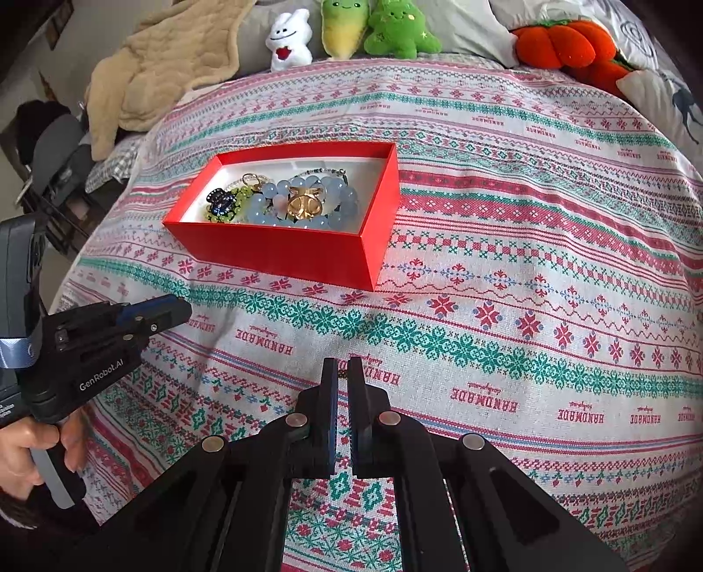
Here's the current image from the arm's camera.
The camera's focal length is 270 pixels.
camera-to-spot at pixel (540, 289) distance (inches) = 5.8
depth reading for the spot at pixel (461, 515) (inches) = 2.0
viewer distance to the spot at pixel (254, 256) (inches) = 7.7
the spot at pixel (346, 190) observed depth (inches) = 6.9
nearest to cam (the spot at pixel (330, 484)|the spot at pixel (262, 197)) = spot at pixel (330, 484)
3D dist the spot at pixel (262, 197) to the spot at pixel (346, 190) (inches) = 2.5
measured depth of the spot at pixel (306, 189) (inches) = 7.1
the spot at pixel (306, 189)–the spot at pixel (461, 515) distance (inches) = 7.8
